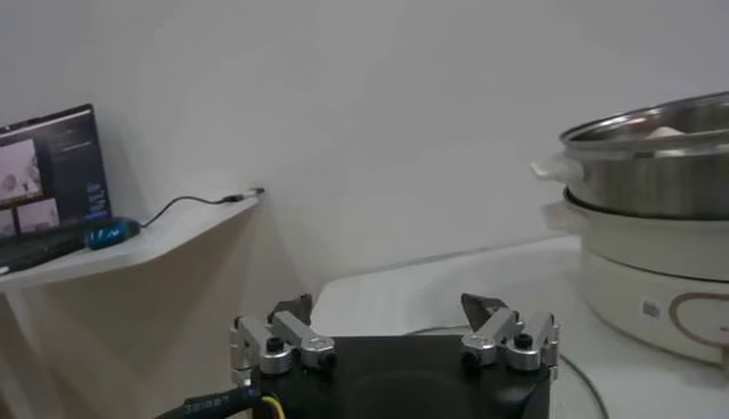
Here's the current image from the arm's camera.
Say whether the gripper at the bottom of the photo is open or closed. The gripper is open.
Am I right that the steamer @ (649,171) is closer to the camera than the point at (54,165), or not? Yes.
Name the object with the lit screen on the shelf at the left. A laptop
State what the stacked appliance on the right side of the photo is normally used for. Cooking or steaming food
